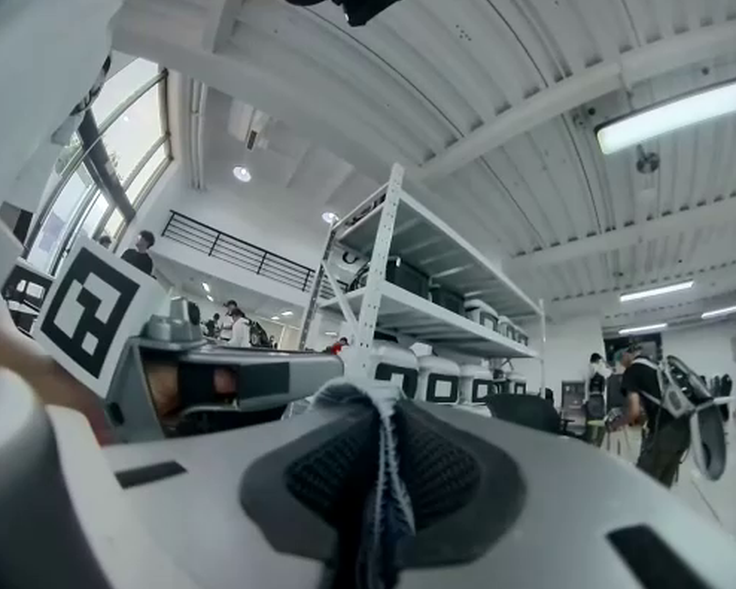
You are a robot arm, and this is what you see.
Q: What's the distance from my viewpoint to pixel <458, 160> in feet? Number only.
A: 4.8
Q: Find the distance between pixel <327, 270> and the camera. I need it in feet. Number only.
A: 3.6
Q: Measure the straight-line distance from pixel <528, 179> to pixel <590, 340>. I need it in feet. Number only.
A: 14.0
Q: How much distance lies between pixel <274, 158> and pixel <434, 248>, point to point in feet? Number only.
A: 16.9
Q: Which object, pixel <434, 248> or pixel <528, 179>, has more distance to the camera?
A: pixel <528, 179>
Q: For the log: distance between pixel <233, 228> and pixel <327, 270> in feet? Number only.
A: 18.6
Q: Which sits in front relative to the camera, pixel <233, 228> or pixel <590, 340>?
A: pixel <590, 340>
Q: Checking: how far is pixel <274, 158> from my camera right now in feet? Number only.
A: 15.1
